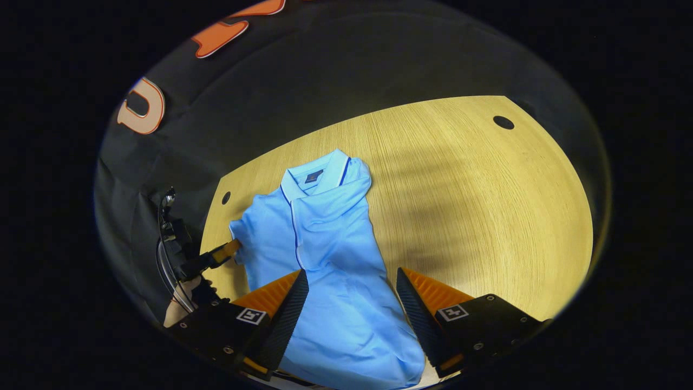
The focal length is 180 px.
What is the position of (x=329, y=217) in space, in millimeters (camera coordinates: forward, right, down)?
(281, -30, 34)

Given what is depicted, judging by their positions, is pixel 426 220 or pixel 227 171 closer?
pixel 426 220

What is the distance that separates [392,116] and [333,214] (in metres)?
0.304

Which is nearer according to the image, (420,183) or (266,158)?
(420,183)

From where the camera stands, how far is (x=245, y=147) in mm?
454

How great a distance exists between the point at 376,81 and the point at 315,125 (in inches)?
8.60

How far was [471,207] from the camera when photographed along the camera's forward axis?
0.674ft

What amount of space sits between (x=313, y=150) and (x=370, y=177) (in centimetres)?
20.8

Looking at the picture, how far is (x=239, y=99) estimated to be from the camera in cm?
27.9

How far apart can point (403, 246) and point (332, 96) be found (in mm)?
390

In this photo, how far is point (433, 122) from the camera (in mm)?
313

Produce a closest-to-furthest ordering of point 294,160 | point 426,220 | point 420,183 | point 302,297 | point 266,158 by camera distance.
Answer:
point 302,297 < point 426,220 < point 420,183 < point 294,160 < point 266,158

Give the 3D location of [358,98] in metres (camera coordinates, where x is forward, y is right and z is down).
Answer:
(0.358, 0.026, -0.281)

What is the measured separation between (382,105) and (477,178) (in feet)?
1.028

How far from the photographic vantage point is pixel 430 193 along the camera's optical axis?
244mm

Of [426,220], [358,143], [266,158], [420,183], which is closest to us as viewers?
[426,220]

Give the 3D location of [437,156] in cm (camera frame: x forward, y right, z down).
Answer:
(27.0, 16.0, -8.5)

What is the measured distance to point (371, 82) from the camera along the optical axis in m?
0.310

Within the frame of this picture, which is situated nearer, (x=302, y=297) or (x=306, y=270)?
(x=302, y=297)

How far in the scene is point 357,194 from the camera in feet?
0.915

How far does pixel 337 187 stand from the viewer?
292 mm

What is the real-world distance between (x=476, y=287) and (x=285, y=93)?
0.533 m

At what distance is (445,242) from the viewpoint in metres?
0.200
